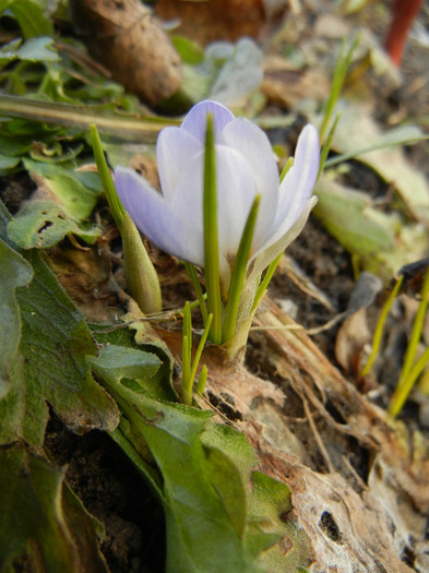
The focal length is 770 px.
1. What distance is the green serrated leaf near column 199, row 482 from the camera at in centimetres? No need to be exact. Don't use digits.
fifteen centimetres
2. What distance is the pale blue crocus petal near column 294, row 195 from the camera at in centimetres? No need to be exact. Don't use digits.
sixteen centimetres
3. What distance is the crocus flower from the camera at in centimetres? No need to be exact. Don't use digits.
fifteen centimetres
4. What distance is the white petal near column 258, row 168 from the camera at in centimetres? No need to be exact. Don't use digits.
sixteen centimetres
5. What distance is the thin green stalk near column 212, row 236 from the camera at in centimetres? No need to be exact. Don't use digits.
fifteen centimetres
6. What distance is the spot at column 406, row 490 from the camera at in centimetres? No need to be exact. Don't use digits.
twenty-two centimetres
